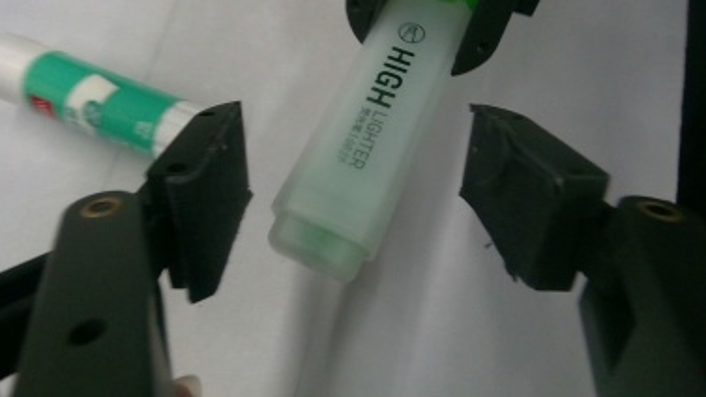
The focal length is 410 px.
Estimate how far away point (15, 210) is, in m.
0.159
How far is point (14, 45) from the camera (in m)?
0.150
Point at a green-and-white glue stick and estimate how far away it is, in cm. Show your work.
Position in the image: (124, 111)
Opposite edges: (68, 125), (91, 65)
Apparent size = √((91 − 68)² + (125 − 65)²) = 64 px
Real size ≈ 2.3 cm
Depth = focal length × real size ÷ apparent size = 410 × 2.3 ÷ 64 = 14.7 cm
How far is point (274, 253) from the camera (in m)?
0.145
